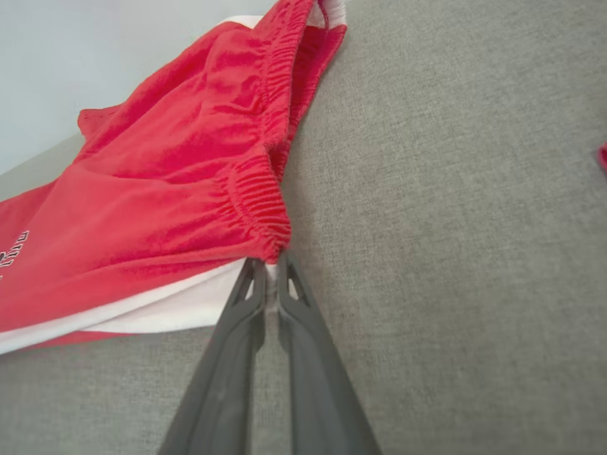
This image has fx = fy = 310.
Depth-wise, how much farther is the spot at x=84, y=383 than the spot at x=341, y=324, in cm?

2.9 centimetres.

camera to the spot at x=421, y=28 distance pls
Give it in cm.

17.8 centimetres.

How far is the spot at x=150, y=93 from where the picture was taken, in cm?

23.9 centimetres.

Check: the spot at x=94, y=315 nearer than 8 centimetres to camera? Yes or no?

No.

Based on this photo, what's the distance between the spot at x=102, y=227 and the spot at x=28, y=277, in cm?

5.8 centimetres.

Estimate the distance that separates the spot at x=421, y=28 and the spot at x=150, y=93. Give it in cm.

20.0 centimetres.

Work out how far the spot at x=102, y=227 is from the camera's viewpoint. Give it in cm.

15.3 centimetres.

